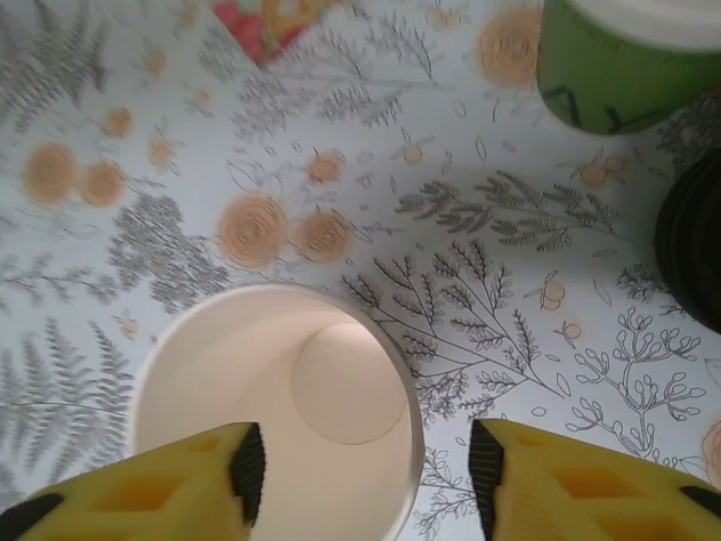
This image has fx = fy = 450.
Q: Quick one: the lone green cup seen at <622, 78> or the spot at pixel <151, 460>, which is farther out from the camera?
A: the lone green cup seen at <622, 78>
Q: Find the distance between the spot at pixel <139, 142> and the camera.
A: 0.271 m
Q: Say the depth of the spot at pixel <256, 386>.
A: 0.198 m
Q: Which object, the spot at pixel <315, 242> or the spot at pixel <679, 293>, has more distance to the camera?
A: the spot at pixel <315, 242>
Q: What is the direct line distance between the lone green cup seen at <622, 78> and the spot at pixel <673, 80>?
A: 0.015 m
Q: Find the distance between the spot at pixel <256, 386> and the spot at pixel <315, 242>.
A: 0.083 m
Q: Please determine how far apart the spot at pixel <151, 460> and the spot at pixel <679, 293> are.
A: 0.201 m
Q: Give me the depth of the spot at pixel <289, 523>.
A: 0.158 m
